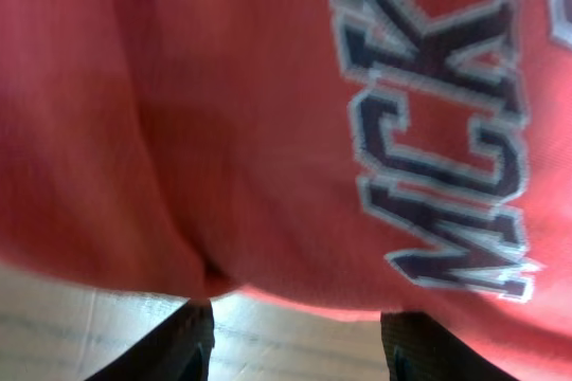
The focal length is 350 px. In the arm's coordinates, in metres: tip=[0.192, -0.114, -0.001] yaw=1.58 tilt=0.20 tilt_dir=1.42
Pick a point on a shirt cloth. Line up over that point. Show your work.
Shirt cloth: pixel (273, 138)
Spot straight below the gripper: (292, 301)
Error right in the image ≈ -0.004 m
Error up in the image ≈ 0.047 m
Image right, in the arm's axes = (cos(yaw), sin(yaw)) = (cos(1.58), sin(1.58)) = (-0.009, 1.000)
Image up, in the arm's axes = (-sin(yaw), cos(yaw)) = (-1.000, -0.009)
Move = error right × image right + error up × image up = -0.004 × (-0.009, 1.000) + 0.047 × (-1.000, -0.009) = (-0.047, -0.004) m
Goal = tip + move = (0.192, -0.114) + (-0.047, -0.004) = (0.145, -0.118) m
Distance to move = √((-0.047)² + (-0.004)²) = 0.047 m
Lined up before the move (within 0.02 m)? 0.047 ≥ 0.02, so no
